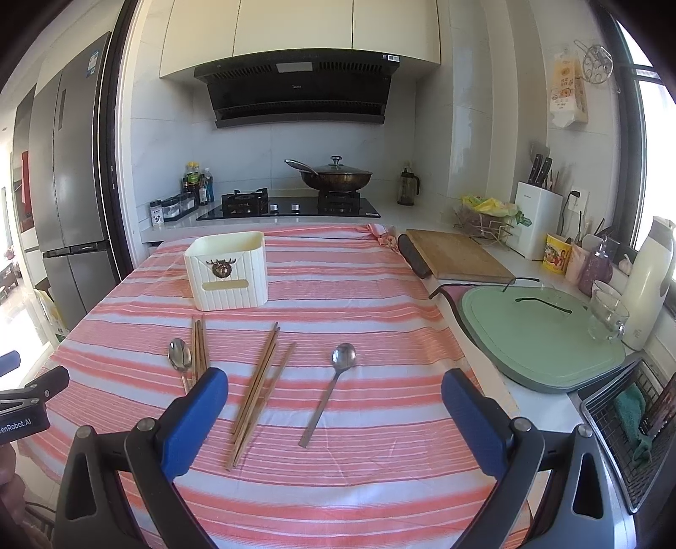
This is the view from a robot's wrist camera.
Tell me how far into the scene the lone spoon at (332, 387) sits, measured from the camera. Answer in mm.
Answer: Its depth is about 348 mm.
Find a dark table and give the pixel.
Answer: This image doesn't seem to have a dark table in it.
